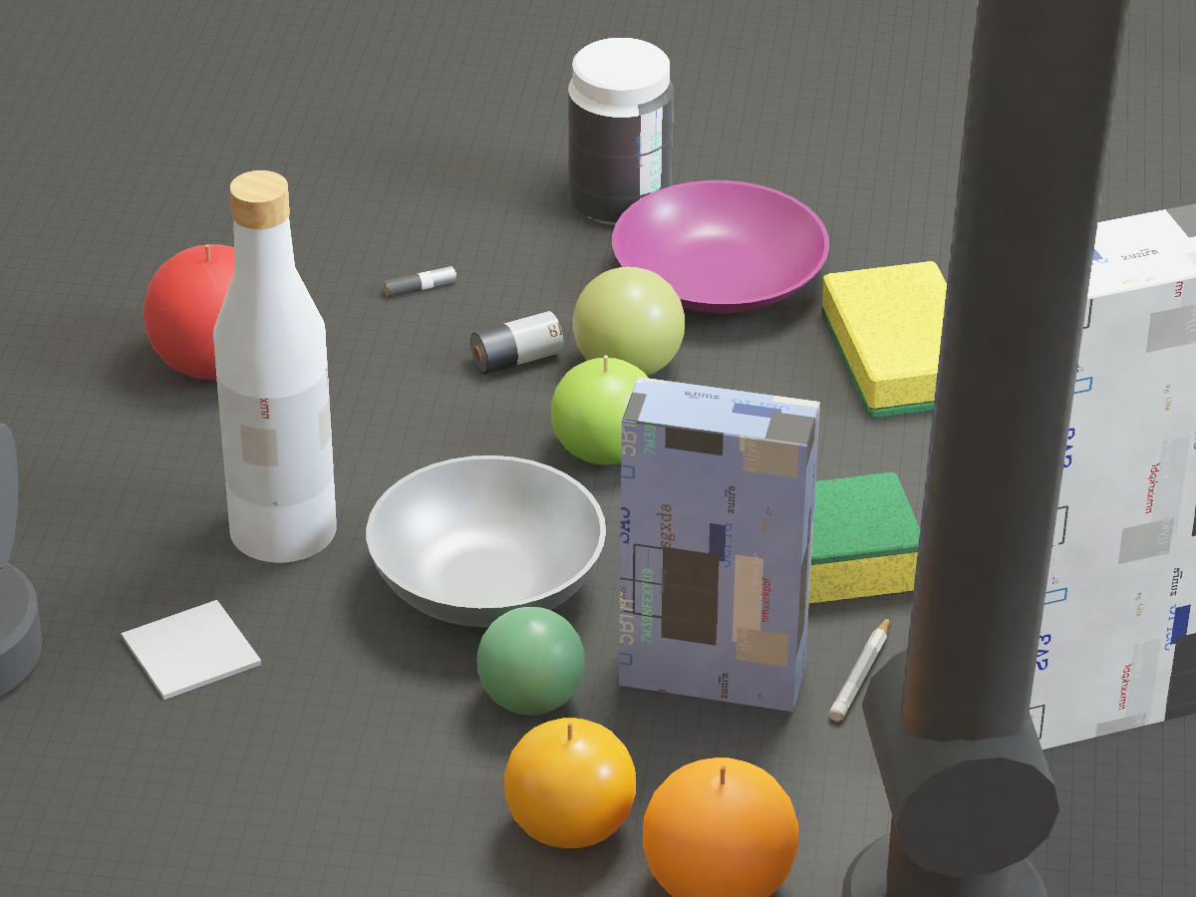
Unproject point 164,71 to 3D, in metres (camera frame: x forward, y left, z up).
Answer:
(2.260, 0.294, 0.256)

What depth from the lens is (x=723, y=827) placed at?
5.252 ft

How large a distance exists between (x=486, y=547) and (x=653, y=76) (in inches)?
14.25

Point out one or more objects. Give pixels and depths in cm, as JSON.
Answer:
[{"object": "box", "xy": [716, 542], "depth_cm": 169.9}, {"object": "jar", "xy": [618, 127], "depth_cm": 206.4}]

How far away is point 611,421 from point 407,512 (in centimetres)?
12.9

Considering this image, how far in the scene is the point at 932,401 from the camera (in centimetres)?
196.2

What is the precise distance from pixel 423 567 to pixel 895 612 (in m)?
0.261

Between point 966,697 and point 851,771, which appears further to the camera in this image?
point 851,771

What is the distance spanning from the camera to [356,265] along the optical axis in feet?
6.826

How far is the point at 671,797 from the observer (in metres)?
1.618

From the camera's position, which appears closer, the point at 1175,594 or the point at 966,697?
the point at 966,697

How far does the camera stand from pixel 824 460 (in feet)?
6.325

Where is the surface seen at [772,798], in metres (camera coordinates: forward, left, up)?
(1.617, -0.085, -0.170)

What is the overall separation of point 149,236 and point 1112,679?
0.716m

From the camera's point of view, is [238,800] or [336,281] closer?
[238,800]

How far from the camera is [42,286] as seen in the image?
2.062 m

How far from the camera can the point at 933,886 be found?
5.146 ft

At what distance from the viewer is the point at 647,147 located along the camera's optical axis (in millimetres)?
2078
